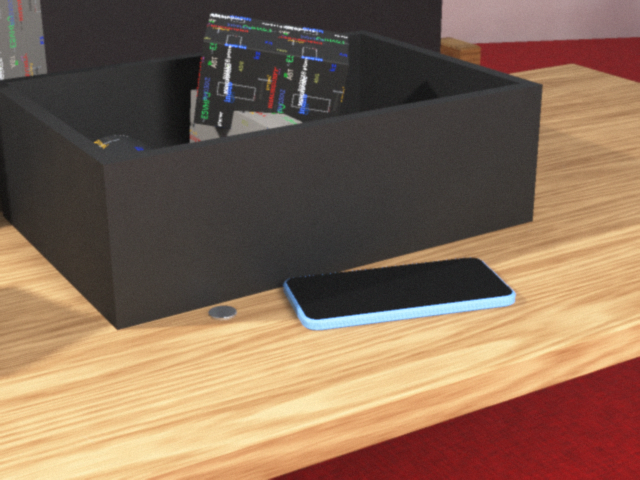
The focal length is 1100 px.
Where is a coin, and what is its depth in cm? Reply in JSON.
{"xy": [222, 312], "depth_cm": 77.8}
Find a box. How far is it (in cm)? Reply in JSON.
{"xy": [269, 70], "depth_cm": 90.6}
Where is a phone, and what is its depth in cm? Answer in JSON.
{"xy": [396, 293], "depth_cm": 79.1}
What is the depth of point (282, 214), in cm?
80.0
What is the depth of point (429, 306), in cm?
77.1
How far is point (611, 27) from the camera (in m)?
4.472
